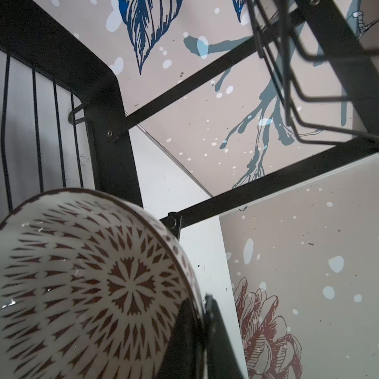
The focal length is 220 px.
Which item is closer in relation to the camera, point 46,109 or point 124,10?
point 46,109

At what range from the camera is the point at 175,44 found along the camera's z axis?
1.049 feet

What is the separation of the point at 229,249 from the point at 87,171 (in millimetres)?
488

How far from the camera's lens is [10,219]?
4.06 inches

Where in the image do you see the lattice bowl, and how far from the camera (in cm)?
(92,290), 13.7 cm

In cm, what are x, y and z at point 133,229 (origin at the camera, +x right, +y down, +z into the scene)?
(-3.1, 2.1, 12.5)

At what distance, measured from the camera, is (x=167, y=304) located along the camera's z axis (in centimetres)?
12.4

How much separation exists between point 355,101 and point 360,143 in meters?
0.023

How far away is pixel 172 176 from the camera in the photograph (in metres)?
0.419

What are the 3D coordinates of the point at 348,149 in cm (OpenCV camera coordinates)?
(9.2, -2.1, 12.1)

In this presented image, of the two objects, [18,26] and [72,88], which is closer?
[18,26]

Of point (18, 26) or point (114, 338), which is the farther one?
point (18, 26)

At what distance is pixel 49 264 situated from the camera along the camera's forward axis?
128 mm

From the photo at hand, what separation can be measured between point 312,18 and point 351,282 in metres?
0.498

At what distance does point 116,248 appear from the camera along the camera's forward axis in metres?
0.134

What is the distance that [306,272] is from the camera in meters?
0.495

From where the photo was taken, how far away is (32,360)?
0.389 feet

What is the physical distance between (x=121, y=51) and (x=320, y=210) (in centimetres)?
53.3
